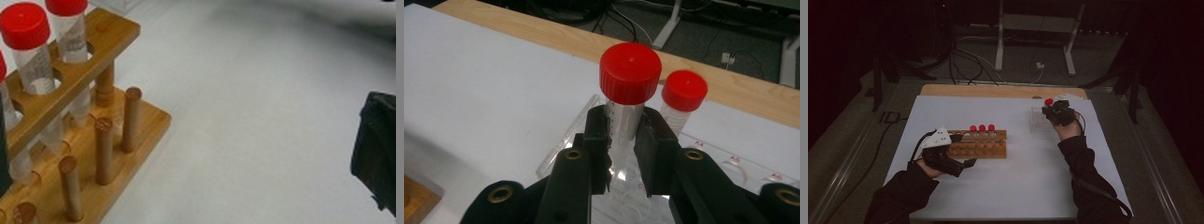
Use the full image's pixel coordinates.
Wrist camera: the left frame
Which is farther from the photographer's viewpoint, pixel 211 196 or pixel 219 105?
pixel 219 105

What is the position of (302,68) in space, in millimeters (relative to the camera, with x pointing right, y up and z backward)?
(100, 42, -365)

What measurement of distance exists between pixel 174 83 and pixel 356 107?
162 mm

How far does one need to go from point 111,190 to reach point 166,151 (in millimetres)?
58

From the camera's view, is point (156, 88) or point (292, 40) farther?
point (292, 40)

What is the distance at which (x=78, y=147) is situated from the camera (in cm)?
24.2

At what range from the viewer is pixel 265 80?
0.344 m

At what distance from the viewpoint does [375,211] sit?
27.3 centimetres

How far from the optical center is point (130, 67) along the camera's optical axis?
32.6cm

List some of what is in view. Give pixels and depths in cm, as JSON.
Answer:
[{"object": "wooden rack", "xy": [68, 166], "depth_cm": 16.9}]

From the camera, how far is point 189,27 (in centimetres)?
38.0

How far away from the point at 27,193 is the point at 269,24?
1.000ft

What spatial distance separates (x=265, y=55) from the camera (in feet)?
1.212

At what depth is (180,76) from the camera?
0.329m

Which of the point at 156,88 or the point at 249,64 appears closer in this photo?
the point at 156,88

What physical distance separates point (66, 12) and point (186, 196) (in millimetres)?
147

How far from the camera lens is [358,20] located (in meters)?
0.439

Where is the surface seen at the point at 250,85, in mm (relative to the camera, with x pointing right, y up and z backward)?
(47, 25, -338)
